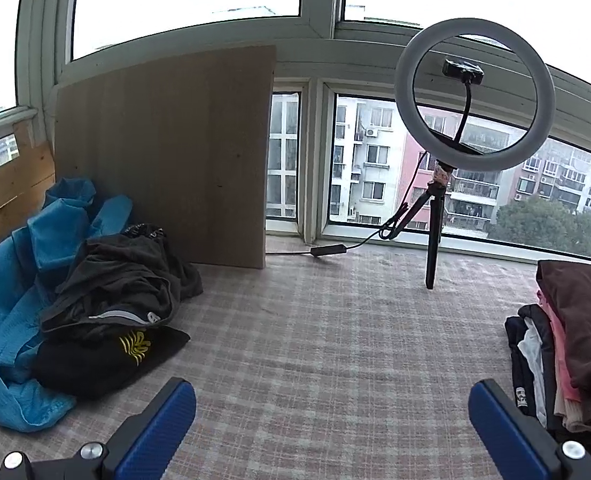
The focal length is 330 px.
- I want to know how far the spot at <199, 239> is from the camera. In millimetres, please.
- 610 millimetres.
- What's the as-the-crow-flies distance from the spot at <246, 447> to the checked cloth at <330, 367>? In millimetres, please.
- 154 millimetres.
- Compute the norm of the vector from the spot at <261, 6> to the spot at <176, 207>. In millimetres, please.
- 423 millimetres.
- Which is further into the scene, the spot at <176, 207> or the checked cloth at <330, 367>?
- The spot at <176, 207>.
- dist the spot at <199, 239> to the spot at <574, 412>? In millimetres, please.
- 646 millimetres.
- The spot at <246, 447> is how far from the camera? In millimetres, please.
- 298 millimetres.
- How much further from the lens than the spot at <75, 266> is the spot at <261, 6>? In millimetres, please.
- 100 millimetres.
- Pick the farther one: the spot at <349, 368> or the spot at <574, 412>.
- The spot at <349, 368>.
